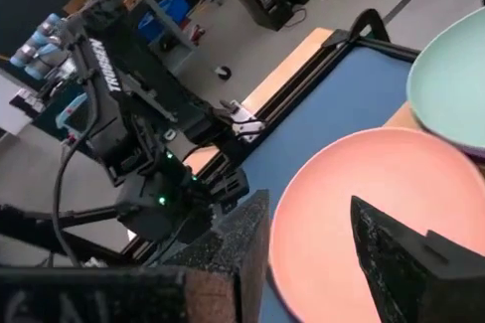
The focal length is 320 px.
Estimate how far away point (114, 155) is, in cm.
41.9
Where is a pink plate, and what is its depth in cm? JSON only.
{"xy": [391, 165], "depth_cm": 33.9}
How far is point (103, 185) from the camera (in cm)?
273.4
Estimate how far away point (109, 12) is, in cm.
51.6
